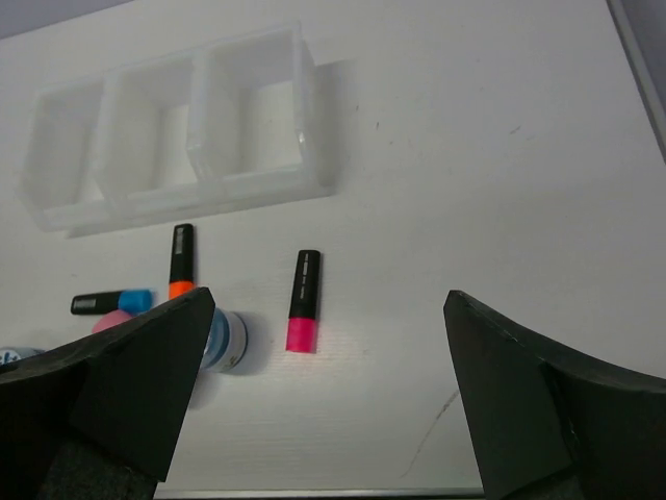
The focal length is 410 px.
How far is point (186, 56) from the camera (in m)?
0.471
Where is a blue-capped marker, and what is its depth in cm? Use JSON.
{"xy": [135, 302], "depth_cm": 45.5}
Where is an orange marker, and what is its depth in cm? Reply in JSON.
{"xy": [181, 276], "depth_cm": 45.1}
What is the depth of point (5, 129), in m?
0.623
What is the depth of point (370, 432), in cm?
37.1
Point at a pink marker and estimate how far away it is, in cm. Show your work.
Location: (302, 330)
Edges: (300, 351), (306, 250)
Apparent span = sqrt((306 - 300)^2 + (351 - 250)^2) = 101 px
Real span ≈ 10.2 cm
Distance = focal length * real span / apparent span = 410 * 10.2 / 101 = 41.4 cm
